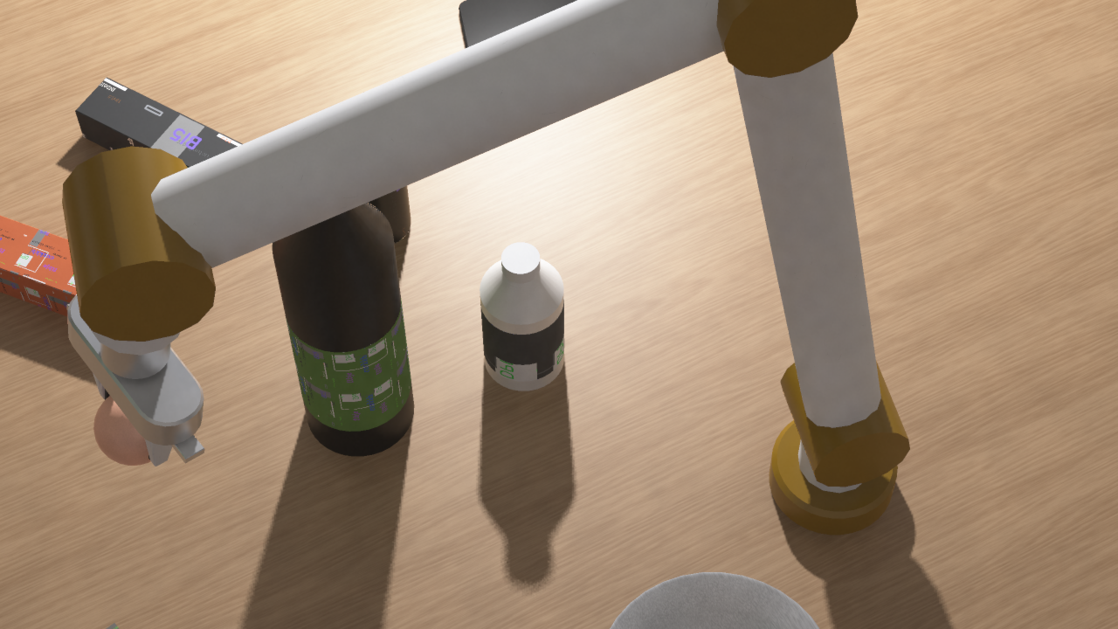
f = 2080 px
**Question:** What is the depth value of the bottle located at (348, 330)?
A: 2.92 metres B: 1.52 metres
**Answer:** B

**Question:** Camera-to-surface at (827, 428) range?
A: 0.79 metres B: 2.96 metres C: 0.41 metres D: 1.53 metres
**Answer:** D

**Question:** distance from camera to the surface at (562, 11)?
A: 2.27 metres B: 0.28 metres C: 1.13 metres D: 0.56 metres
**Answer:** C

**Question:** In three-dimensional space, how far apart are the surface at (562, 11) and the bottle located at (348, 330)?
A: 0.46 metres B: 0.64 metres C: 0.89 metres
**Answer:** A

